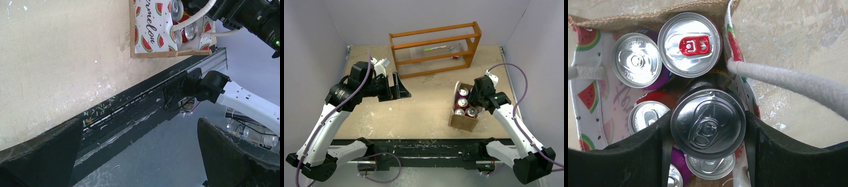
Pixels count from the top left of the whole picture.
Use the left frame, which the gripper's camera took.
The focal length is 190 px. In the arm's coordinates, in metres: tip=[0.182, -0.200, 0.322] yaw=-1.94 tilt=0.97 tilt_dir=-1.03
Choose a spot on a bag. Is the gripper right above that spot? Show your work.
Bag: pixel (153, 33)
Spot straight below the gripper: (39, 87)
Gap right in the image ≈ 0.213 m
Gap up in the image ≈ 0.115 m
Image right, in the arm's axes = (cos(yaw), sin(yaw)) = (cos(-1.94), sin(-1.94)) = (-0.361, -0.933)
Image up, in the arm's axes = (-sin(yaw), cos(yaw)) = (0.933, -0.361)
Move = gap right × image right + gap up × image up = 0.213 × (-0.361, -0.933) + 0.115 × (0.933, -0.361) = (0.030, -0.240) m
New position = tip + move = (0.182, -0.200) + (0.030, -0.240) = (0.212, -0.440) m
Length of the move = √(0.030² + (-0.240)²) = 0.242 m
Lined up (within 0.02 m)? 0.242 ≥ 0.02, so no
